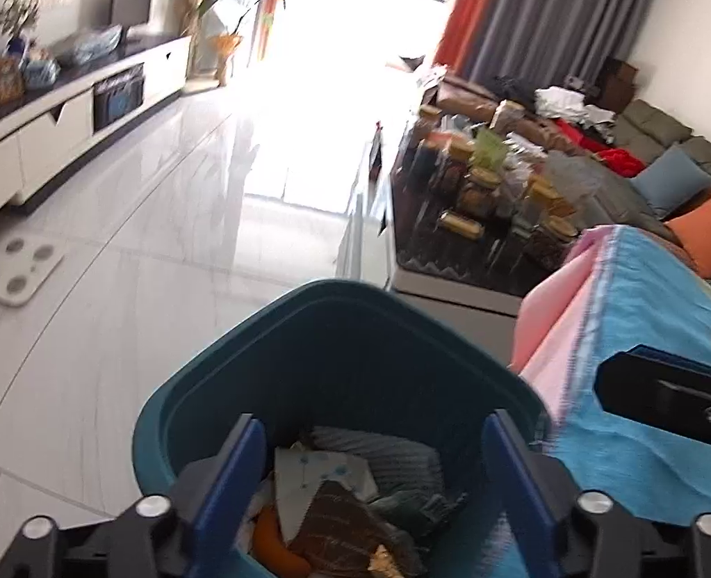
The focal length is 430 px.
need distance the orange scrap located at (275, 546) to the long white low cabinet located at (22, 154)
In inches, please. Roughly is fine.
~61 in
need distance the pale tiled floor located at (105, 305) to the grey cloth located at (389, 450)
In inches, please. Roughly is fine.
~41 in
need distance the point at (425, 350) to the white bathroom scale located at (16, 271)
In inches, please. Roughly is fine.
~53 in
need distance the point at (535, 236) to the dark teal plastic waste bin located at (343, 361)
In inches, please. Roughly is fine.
~32 in
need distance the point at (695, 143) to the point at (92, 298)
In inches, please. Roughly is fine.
~118 in
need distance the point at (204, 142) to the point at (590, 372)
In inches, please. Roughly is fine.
~85 in
